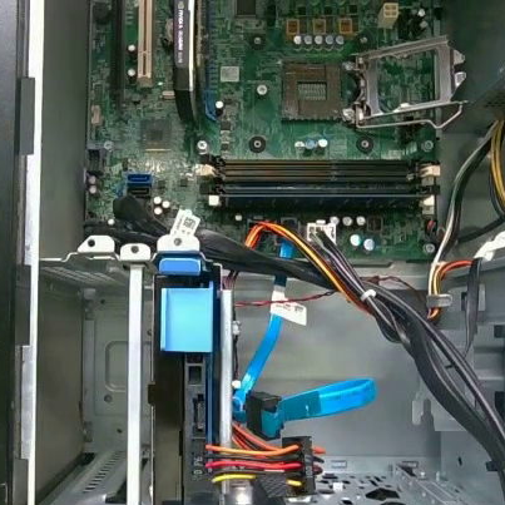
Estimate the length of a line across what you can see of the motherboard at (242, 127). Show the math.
Actual size ~ 24.1 cm
Edges: (89, 125), (435, 131)
Size in the image = sqrt((435 - 89)**2 + (131 - 125)**2) = 346 px
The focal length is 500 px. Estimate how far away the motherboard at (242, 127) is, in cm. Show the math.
Depth = focal length * actual size / size in the image = 500 * 24.1 / 346 = 34.8 cm
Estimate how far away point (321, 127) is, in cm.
34.7
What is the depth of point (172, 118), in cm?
35.1
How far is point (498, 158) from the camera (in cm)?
31.9
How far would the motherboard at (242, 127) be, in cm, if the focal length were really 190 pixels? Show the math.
Depth = focal length * actual size / size in the image = 190 * 24.1 / 346 = 13.2 cm
